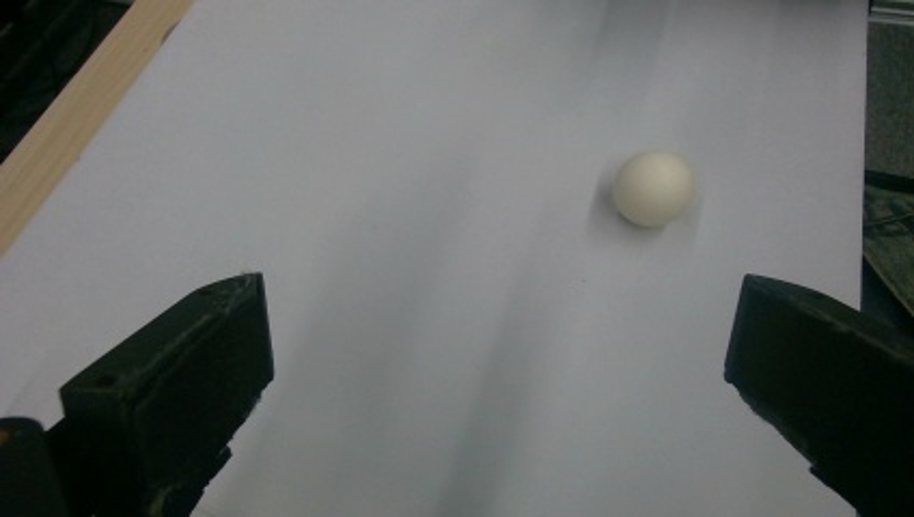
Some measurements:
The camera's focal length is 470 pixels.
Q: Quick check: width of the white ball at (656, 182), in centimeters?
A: 3.9 cm.
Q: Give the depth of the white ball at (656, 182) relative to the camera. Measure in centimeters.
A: 23.3 cm.
